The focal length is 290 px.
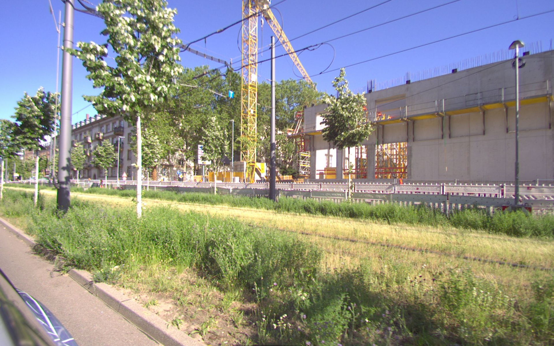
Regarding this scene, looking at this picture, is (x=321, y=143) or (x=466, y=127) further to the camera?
(x=321, y=143)

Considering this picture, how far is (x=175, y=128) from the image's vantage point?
54374 millimetres

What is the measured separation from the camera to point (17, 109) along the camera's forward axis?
12.4 metres

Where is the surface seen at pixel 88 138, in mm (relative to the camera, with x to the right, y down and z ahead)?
(-44431, -7815, 69346)

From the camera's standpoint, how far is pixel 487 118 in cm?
2357

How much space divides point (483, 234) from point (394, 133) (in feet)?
73.3

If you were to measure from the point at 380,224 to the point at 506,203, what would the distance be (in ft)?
15.4

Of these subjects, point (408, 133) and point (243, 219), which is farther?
point (408, 133)

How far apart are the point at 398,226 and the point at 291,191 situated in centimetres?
769

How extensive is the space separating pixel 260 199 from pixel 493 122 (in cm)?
2058

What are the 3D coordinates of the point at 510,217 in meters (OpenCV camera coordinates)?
(7.00, 1.31, 8.48)

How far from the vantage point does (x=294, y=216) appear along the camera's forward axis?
12221 mm

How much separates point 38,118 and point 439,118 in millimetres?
28733

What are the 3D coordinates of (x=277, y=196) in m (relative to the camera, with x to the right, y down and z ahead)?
(0.28, 1.46, 17.38)

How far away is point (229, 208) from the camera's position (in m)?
15.6

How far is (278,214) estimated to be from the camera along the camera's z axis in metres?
13.6

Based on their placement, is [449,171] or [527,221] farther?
[449,171]

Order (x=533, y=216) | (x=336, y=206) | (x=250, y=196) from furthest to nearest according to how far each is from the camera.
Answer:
(x=250, y=196) → (x=336, y=206) → (x=533, y=216)

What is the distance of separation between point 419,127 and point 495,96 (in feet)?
20.0

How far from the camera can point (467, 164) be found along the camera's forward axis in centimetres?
2453

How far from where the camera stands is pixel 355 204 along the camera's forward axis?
1196cm

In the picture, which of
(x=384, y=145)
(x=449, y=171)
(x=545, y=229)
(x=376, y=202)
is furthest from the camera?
(x=384, y=145)

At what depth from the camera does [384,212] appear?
1083cm
